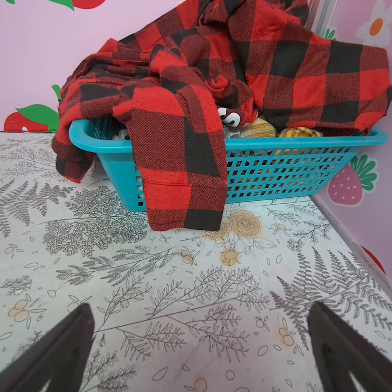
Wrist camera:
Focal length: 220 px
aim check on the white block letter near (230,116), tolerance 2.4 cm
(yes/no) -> No
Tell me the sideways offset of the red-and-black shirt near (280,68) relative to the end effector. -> Estimate: 10.8 cm right.
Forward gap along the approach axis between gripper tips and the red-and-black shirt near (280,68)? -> That'd be 26.0 cm.
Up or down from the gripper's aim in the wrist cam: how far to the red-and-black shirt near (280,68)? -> Offset is 9.2 cm up.
